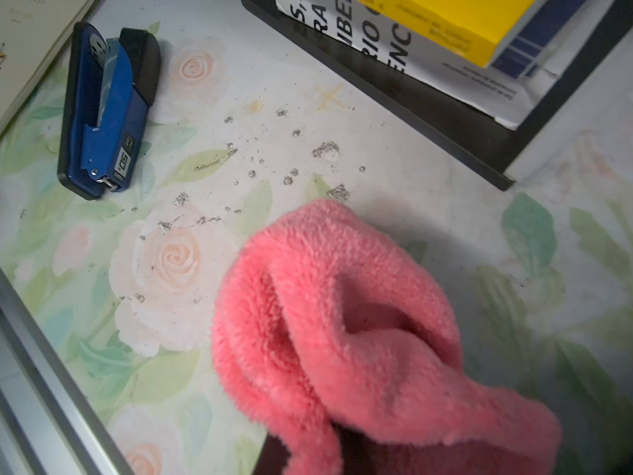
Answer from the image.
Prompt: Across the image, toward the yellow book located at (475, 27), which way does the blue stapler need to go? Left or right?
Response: right

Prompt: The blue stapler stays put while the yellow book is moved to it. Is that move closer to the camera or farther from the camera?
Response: farther

